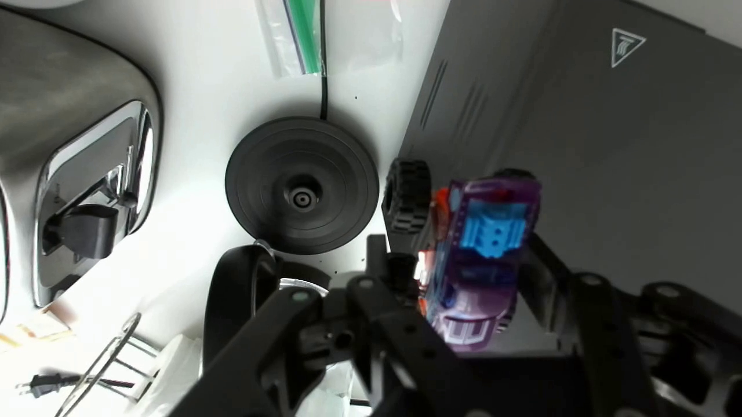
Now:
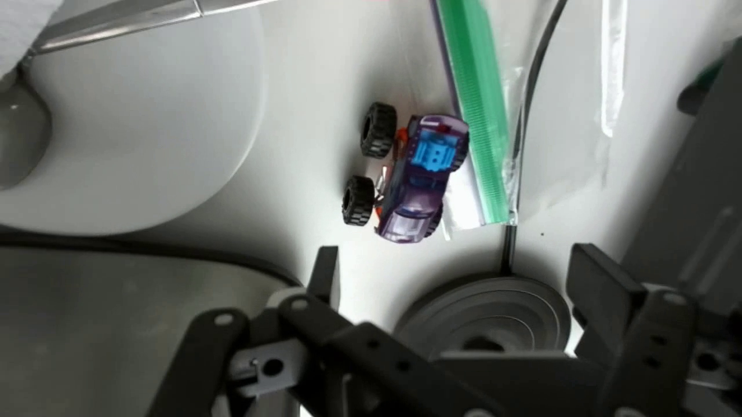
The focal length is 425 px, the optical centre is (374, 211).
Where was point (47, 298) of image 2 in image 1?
out of view
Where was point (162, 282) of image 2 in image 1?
[57, 44]
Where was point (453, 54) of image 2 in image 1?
out of view
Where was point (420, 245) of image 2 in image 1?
[259, 83]
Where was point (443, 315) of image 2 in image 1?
[271, 141]
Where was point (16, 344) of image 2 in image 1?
out of view
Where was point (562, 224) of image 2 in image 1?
[370, 92]
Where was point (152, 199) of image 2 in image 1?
out of view
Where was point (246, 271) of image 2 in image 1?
[121, 62]
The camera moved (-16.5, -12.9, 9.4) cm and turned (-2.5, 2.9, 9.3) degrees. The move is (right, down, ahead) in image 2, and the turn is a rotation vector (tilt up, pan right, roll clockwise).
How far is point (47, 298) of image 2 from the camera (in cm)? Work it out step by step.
In image 1: out of view, so can't triangulate
Depth by eye ≈ 18.7 cm
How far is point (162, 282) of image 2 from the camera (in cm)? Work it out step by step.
In image 1: (57, 44)
Lens distortion: small
Without the rotation = (57, 44) rotated by (2.5, -2.9, -9.3) degrees = (-10, 74)
Disparity in y = 74 - 282 = -208 px
Pixels from centre = 74 - 211 = -137 px
Depth = (focal length × move down - pixels from centre × move ahead) / disparity = (425 × (-12.9) - (-137) × 9.4) / (-208) = (-5482.5 - (-1287.8)) / (-208) = -4194.7 / (-208) = 20.2 cm
